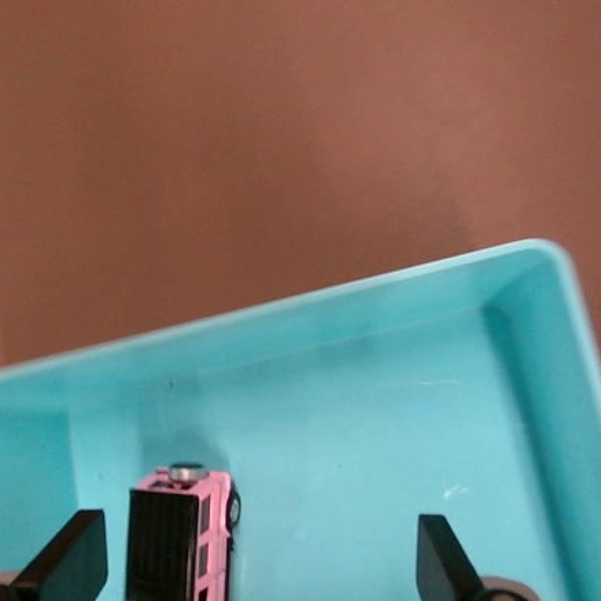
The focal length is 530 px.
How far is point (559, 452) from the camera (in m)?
0.28
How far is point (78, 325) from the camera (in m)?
0.37
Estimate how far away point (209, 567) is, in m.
0.29
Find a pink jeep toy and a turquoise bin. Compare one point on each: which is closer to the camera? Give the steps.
Pink jeep toy: at (185, 504), depth ≈ 28.0 cm
Turquoise bin: at (362, 405), depth ≈ 31.9 cm
Depths: 28.0 < 31.9
Closer to the camera: pink jeep toy
